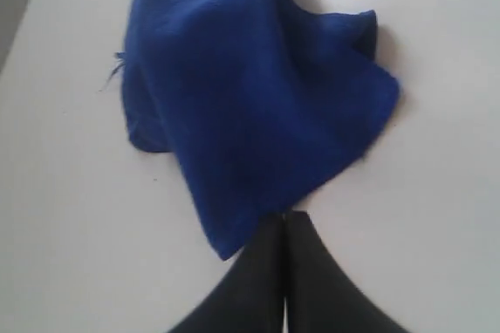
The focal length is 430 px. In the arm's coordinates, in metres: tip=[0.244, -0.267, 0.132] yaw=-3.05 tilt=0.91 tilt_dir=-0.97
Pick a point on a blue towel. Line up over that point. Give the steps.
Blue towel: pixel (244, 86)
Going straight down, the gripper lands at: (406, 272)
Offset right in the picture ≈ -0.074 m
Offset up in the picture ≈ 0.105 m
Picture right, in the arm's axes = (cos(yaw), sin(yaw)) = (cos(-3.05), sin(-3.05)) = (-0.996, -0.091)
Picture up, in the arm's axes = (-sin(yaw), cos(yaw)) = (0.091, -0.996)
Move = offset right × picture right + offset up × picture up = -0.074 × (-0.996, -0.091) + 0.105 × (0.091, -0.996) = (0.083, -0.098) m
New position = tip + move = (0.244, -0.267) + (0.083, -0.098) = (0.327, -0.365) m
Distance to move = √(0.083² + (-0.098)²) = 0.128 m
Already lined up (within 0.02 m)? 0.128 ≥ 0.02, so no
